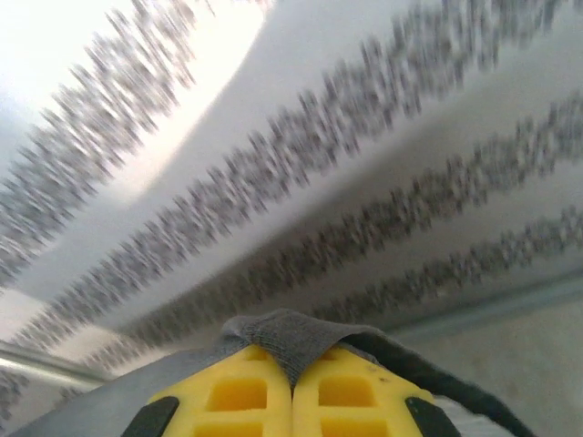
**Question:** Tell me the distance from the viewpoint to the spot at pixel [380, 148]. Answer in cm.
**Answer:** about 31.5 centimetres

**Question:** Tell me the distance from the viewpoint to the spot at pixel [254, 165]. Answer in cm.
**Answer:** about 33.7 centimetres

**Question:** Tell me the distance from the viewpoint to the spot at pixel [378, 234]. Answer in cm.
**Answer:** about 40.0 centimetres

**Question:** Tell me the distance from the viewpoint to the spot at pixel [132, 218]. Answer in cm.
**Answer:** about 40.3 centimetres

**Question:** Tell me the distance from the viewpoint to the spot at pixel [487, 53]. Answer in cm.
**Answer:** about 25.0 centimetres

